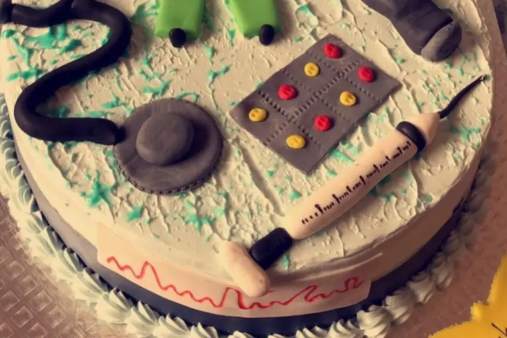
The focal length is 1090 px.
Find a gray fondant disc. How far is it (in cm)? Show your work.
Position in the image: (163, 140)
Edges: (117, 160), (221, 134)
Size in pixels = √((221 - 117)² + (160 - 134)²) = 107 px
Actual size ≈ 5.2 cm
Distance from the camera = focal length × actual size / size in pixels = 1090 × 5.2 / 107 = 53.0 cm
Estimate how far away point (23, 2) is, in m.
0.582
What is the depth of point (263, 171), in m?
0.531
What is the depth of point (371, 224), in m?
0.520
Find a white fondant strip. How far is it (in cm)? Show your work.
Position in the image: (232, 296)
Edges: (97, 260), (362, 300)
Size in pixels = √((362 - 97)² + (300 - 260)²) = 268 px
Actual size ≈ 12.9 cm
Distance from the camera = focal length × actual size / size in pixels = 1090 × 12.9 / 268 = 52.5 cm
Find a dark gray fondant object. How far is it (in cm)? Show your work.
Position in the image: (313, 103)
Edges: (253, 135), (377, 68)
Size in pixels = √((377 - 253)² + (135 - 68)²) = 141 px
Actual size ≈ 7.1 cm
Distance from the camera = focal length × actual size / size in pixels = 1090 × 7.1 / 141 = 54.9 cm
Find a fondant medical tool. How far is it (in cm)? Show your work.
Position in the image: (334, 198)
Edges: (233, 279), (486, 77)
Size in pixels = √((486 - 233)² + (279 - 77)²) = 324 px
Actual size ≈ 15.2 cm
Distance from the camera = focal length × actual size / size in pixels = 1090 × 15.2 / 324 = 51.1 cm
